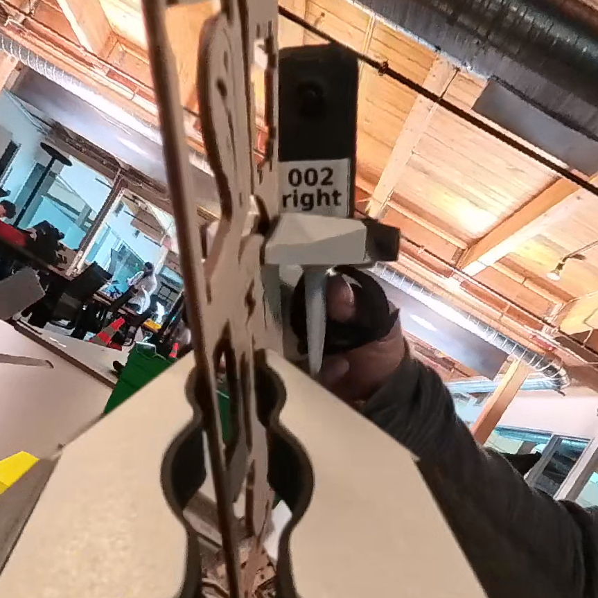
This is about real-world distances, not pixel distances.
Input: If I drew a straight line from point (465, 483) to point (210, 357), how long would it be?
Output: I'd say 282 millimeters.
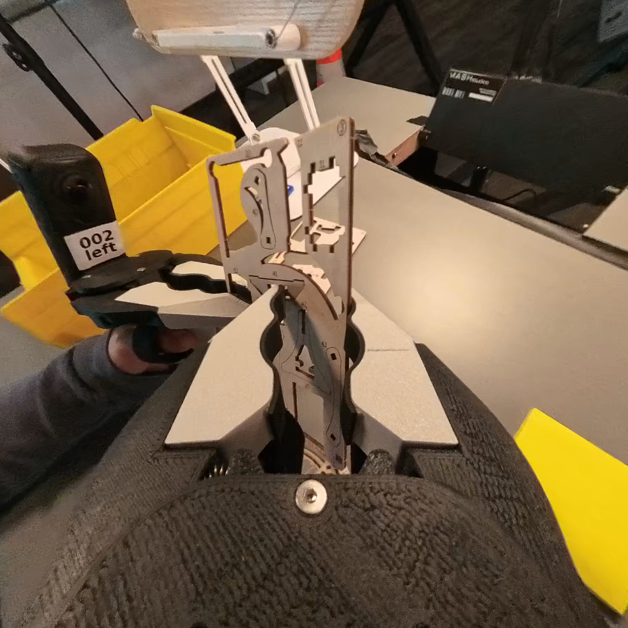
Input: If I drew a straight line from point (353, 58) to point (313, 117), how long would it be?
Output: I'd say 1700 millimeters.
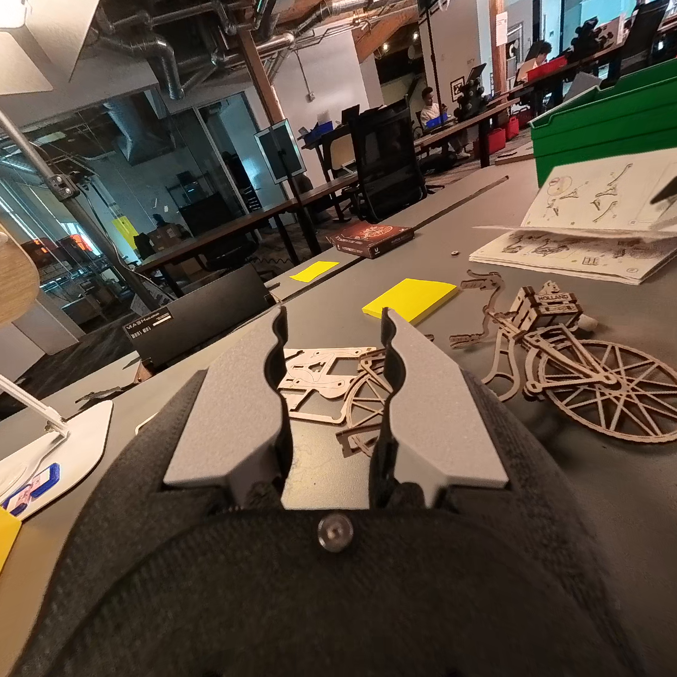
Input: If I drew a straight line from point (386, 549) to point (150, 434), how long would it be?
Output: I'd say 61 millimeters.
